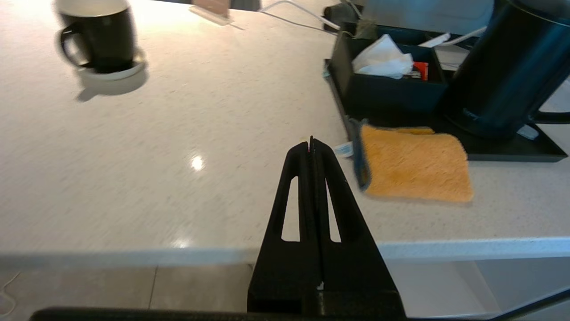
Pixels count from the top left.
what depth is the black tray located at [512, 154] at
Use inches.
17.4 in
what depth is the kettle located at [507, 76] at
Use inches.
16.1 in
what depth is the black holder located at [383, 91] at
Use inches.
17.5 in
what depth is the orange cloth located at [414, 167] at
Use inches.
14.8 in
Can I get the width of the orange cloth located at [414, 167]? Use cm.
15.9 cm
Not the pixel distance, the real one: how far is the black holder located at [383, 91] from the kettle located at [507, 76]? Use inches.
6.8 in
